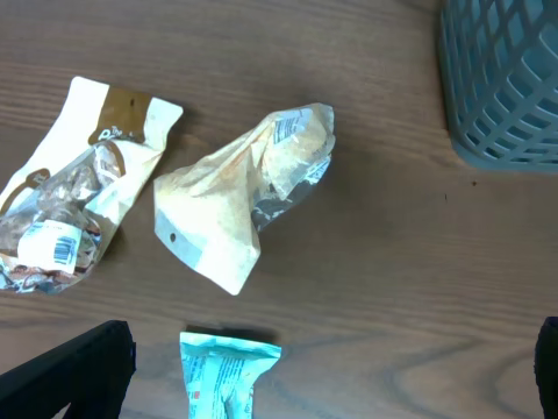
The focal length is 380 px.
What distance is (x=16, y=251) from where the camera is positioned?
0.316 metres

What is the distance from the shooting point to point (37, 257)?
312 millimetres

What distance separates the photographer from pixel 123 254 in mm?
366

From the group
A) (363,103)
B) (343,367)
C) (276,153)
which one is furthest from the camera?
(363,103)

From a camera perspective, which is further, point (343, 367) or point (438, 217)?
point (438, 217)

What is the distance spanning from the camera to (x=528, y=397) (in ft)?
1.062

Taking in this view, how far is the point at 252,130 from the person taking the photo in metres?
0.369

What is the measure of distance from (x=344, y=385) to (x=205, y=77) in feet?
1.145

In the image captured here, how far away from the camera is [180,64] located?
435 mm

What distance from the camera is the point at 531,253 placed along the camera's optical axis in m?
0.367

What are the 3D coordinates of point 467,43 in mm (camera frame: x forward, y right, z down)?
(330, 173, -152)

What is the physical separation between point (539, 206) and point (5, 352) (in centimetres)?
53.0

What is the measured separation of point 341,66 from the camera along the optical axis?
437mm

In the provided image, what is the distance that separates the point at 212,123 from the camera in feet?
1.349

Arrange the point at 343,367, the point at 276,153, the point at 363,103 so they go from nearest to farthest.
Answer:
the point at 343,367, the point at 276,153, the point at 363,103

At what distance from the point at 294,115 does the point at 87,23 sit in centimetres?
27.9

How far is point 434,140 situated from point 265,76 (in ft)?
0.667

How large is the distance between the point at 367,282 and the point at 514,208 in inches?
7.18

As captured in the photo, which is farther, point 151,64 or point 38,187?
point 151,64

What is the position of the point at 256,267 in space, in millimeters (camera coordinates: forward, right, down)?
(363, -21, 55)

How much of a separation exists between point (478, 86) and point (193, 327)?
0.329 metres

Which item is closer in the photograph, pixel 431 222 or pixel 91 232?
pixel 91 232

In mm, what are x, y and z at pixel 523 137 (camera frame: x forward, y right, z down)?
(307, 211, -62)
